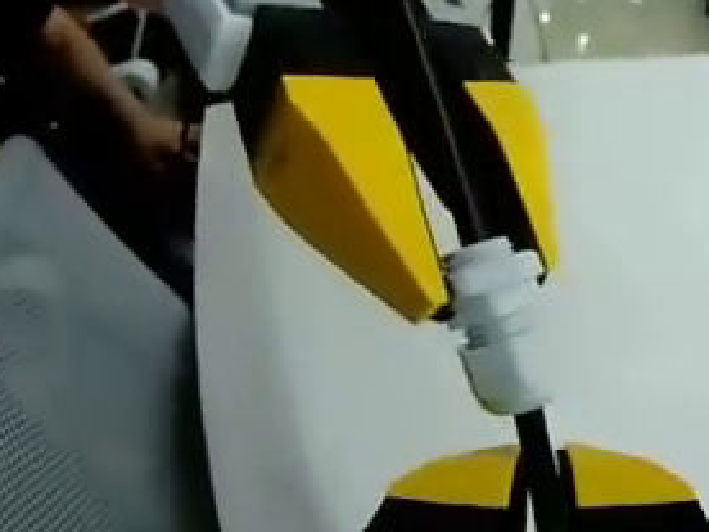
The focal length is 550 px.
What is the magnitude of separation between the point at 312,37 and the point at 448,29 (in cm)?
4.1

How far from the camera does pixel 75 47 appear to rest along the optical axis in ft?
2.617

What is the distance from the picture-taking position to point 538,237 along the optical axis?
0.106 metres

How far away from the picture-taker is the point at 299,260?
0.387 meters

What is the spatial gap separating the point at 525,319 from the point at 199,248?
34.2 cm

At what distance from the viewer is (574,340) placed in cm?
31.9

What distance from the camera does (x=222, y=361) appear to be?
330mm

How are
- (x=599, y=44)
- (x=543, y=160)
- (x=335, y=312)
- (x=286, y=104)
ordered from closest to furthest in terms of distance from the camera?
1. (x=286, y=104)
2. (x=543, y=160)
3. (x=335, y=312)
4. (x=599, y=44)

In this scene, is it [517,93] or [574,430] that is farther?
[574,430]

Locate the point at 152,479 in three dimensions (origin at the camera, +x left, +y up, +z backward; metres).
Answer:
(0.117, -0.116, -0.269)

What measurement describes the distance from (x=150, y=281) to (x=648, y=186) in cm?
40.8

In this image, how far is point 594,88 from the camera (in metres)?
0.552

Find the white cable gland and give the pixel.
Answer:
(502, 317)

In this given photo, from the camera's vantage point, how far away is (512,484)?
87 mm

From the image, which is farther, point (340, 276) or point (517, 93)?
point (340, 276)

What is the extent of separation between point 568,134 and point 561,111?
46 millimetres

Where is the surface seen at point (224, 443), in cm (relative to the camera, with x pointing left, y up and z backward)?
(7.8, -9.9, -29.2)

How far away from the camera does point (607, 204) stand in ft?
1.337
